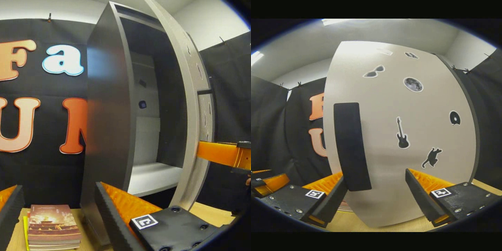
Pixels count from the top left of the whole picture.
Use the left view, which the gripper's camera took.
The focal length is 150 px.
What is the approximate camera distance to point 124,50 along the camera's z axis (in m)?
0.317

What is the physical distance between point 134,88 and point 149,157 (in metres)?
0.475

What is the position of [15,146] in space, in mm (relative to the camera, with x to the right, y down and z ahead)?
(-479, 118, 521)

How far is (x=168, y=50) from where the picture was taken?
0.632 metres

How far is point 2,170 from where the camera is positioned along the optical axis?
48.6 centimetres

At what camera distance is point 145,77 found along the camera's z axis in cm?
71.8

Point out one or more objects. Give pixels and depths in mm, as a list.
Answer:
- pale shelf (153, 177): 478 mm
- cabinet (108, 127): 408 mm

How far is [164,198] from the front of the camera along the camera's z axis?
0.601 meters

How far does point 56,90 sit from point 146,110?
44.5cm

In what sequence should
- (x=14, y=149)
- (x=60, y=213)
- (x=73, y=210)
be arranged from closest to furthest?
(x=60, y=213), (x=14, y=149), (x=73, y=210)

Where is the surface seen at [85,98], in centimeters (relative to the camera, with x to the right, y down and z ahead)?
(-19.5, -15.3, 70.5)

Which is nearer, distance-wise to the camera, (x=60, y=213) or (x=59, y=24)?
(x=60, y=213)

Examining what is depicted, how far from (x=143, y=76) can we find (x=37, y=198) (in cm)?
86.7

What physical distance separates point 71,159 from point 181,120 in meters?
0.535

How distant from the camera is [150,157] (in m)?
0.706

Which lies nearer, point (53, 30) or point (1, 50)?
point (1, 50)

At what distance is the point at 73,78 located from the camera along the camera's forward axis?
2.254 feet

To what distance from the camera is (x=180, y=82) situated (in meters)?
0.611
